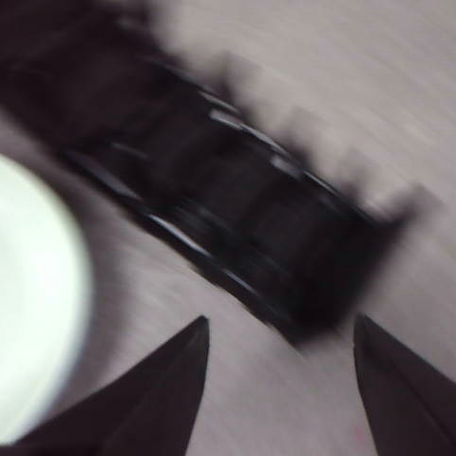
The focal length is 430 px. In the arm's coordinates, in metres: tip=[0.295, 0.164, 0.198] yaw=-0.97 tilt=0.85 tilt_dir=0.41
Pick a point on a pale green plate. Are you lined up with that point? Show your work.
Pale green plate: pixel (30, 271)
Spot straight below the gripper: (219, 389)
Offset right in the image ≈ -0.121 m
Offset up in the image ≈ 0.061 m
Image right, in the arm's axes = (cos(yaw), sin(yaw)) = (cos(-0.97), sin(-0.97)) = (0.565, -0.825)
Image up, in the arm's axes = (-sin(yaw), cos(yaw)) = (0.825, 0.565)
Move = offset right · image right + offset up · image up = -0.121 · (0.565, -0.825) + 0.061 · (0.825, 0.565) = (-0.018, 0.134) m
Target = tip + move = (0.295, 0.164) + (-0.018, 0.134) = (0.277, 0.298) m
Distance to move = √((-0.018)² + 0.134²) = 0.135 m
Lined up (within 0.02 m)? 0.135 ≥ 0.02, so no
